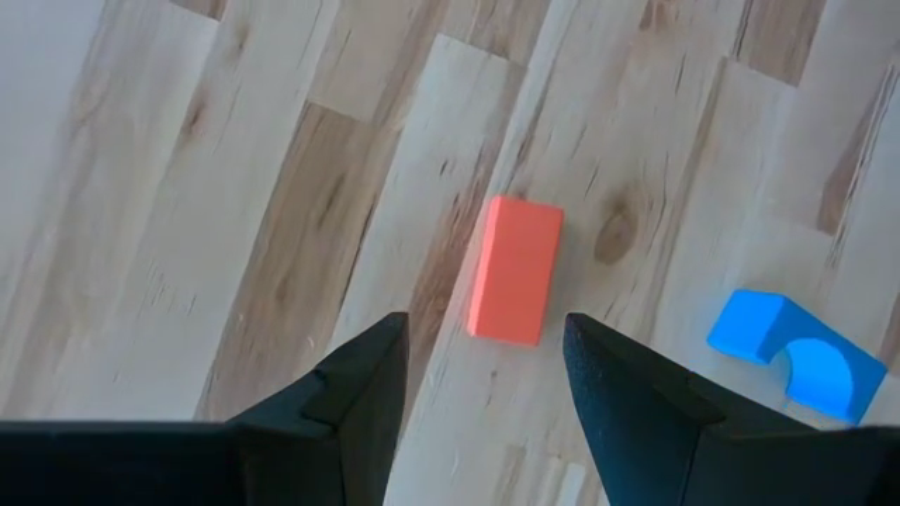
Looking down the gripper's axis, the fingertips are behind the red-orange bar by 3.2 in.
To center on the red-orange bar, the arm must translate right.
